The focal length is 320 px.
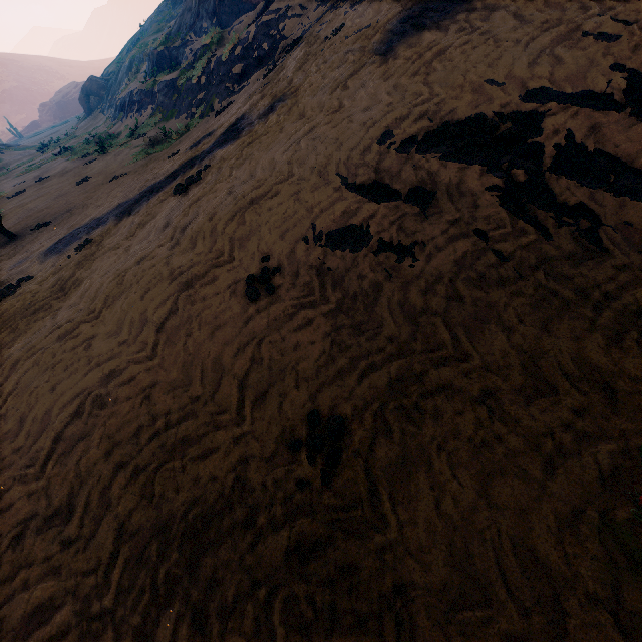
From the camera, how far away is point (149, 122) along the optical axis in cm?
1722

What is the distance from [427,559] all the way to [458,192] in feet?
10.7

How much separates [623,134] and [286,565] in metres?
4.65

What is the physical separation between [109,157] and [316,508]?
1839cm

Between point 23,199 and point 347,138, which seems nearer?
point 347,138

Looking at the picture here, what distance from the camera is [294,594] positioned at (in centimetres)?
194

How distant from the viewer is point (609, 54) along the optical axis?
10.9 feet

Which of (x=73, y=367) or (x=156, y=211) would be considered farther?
(x=156, y=211)

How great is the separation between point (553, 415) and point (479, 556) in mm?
1039

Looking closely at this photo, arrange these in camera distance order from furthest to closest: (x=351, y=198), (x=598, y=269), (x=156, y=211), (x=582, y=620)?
1. (x=156, y=211)
2. (x=351, y=198)
3. (x=598, y=269)
4. (x=582, y=620)

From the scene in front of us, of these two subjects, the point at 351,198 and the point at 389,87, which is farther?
the point at 389,87

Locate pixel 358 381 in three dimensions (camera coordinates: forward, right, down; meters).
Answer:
(2.77, 0.33, 0.52)

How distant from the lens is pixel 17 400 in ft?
12.3

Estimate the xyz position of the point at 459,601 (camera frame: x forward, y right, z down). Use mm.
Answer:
(1729, 749, 1511)

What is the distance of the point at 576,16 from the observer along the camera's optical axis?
3.71m

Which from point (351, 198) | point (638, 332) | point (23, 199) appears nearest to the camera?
point (638, 332)

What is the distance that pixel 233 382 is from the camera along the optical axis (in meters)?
3.07

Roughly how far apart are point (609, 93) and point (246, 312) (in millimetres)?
4276

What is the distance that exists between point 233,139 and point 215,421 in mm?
5840

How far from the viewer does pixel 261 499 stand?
2.36 metres

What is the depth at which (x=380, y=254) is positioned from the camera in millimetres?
3389

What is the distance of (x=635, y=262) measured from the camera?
2680 millimetres

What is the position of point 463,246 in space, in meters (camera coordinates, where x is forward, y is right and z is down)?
(3.14, 1.40, -0.73)
